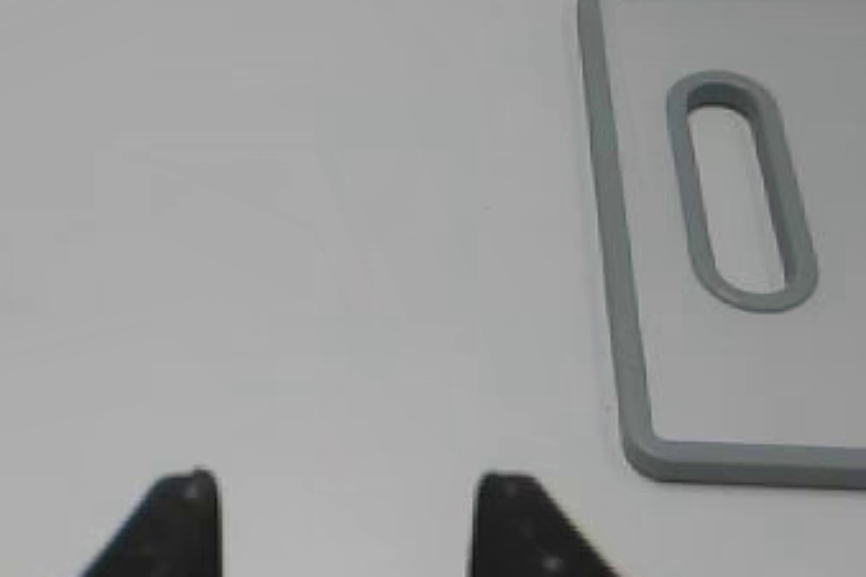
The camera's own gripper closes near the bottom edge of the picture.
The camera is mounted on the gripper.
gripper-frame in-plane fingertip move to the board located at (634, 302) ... right 0.097 m and down 0.090 m
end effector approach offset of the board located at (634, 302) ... 0.271 m
